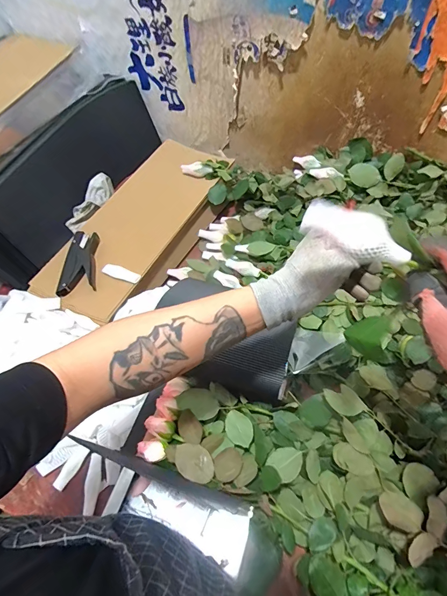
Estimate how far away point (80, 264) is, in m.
0.699
